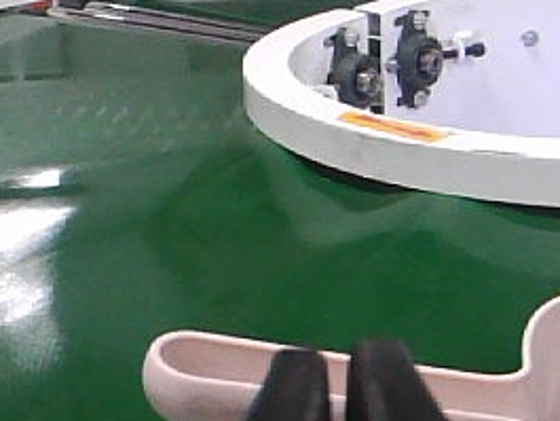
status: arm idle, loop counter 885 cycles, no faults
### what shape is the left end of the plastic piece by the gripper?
It's rounded, with a raised rim around a long recess.

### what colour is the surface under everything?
Dark green

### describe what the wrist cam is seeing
Dark gripper fingers are over a pale pink plastic item on a shiny green surface, with a curved white structure with black bolted fittings behind it.

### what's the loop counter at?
885 cycles

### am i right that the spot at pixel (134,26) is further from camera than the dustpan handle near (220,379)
yes

